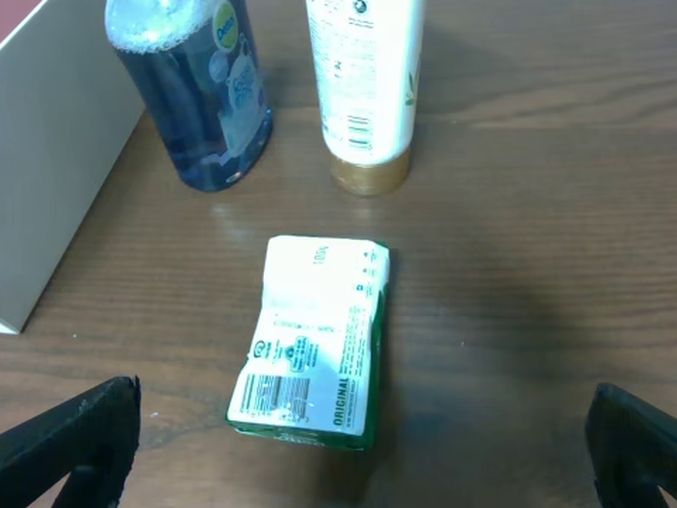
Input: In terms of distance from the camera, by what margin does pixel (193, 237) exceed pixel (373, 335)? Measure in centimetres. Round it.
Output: 7 cm
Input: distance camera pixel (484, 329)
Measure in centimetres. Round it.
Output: 21 cm
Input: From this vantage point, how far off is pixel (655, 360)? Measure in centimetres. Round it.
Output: 20 cm
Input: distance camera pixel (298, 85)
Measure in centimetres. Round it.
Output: 32 cm
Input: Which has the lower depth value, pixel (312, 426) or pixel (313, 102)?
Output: pixel (312, 426)
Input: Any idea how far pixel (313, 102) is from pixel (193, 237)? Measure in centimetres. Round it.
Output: 13 cm
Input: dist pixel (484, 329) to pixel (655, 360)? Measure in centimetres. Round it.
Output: 8 cm
